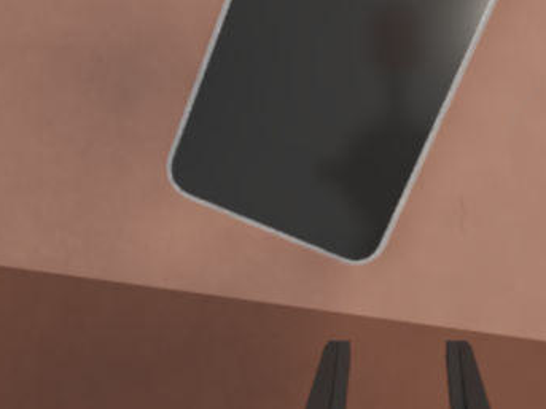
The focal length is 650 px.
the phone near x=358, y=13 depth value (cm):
19.3
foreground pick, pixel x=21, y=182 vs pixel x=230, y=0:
pixel x=230, y=0
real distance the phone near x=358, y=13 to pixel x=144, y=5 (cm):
6.8
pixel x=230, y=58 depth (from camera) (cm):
20.4
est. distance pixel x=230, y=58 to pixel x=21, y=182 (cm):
8.5
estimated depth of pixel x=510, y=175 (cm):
20.4
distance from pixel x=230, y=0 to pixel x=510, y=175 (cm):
10.4
